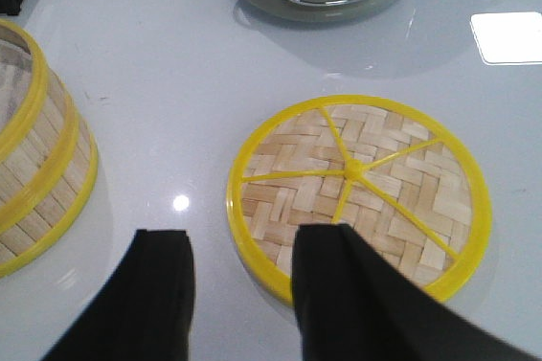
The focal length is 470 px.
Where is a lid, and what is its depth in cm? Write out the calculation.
Location: (366, 163)
Endpoints: (227, 201), (487, 196)
Size in pixels = sqrt((487 - 227)^2 + (201 - 196)^2) = 260 px
Physical size ≈ 21.5 cm
Distance = focal length * physical size / size in pixels = 470 * 21.5 / 260 = 38.9 cm
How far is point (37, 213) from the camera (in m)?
0.397
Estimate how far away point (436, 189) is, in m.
0.387
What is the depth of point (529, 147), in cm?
43.4
